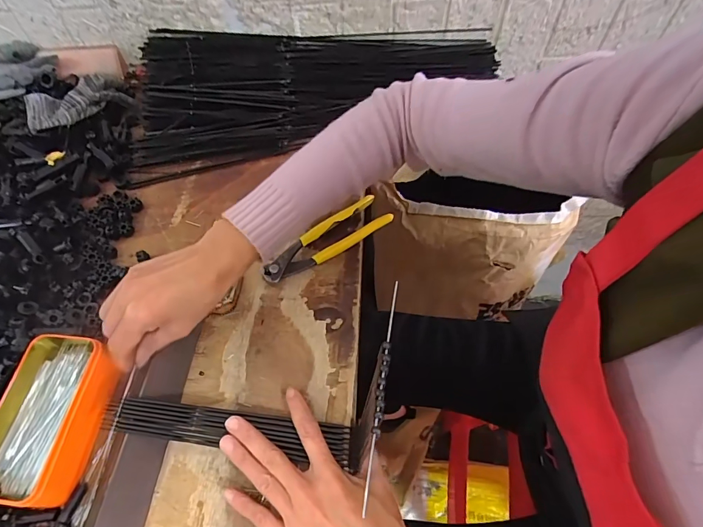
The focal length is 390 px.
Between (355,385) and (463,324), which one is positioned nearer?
(355,385)

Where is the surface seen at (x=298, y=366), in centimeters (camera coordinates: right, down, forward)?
(-5.5, 10.5, 39.5)

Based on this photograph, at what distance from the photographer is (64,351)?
0.384 metres

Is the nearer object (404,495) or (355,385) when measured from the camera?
(355,385)

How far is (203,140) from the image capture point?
1.809 feet

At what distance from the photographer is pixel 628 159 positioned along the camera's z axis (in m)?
0.249

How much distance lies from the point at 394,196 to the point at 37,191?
1.798 feet

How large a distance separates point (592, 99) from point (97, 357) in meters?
0.448

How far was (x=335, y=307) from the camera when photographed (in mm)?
426

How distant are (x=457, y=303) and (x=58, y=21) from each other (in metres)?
0.808

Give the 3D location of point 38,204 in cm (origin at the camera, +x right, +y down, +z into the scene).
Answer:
(-40.6, -7.6, 48.3)

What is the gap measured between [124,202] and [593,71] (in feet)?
1.666

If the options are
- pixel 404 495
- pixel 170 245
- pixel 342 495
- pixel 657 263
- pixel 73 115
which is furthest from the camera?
pixel 404 495

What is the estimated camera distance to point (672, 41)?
23.9cm

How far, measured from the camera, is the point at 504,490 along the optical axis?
94.8 cm

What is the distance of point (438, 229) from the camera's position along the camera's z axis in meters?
0.688

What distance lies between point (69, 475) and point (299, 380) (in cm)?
22.0

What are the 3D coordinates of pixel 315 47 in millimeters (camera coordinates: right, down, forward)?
(-56, -321, 602)

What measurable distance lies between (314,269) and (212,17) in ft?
1.383

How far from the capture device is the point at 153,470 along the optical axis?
0.343 m

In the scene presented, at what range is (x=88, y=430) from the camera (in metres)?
0.345

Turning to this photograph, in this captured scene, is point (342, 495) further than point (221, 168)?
No

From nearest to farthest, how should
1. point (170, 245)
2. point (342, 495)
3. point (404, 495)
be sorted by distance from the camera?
point (342, 495)
point (170, 245)
point (404, 495)
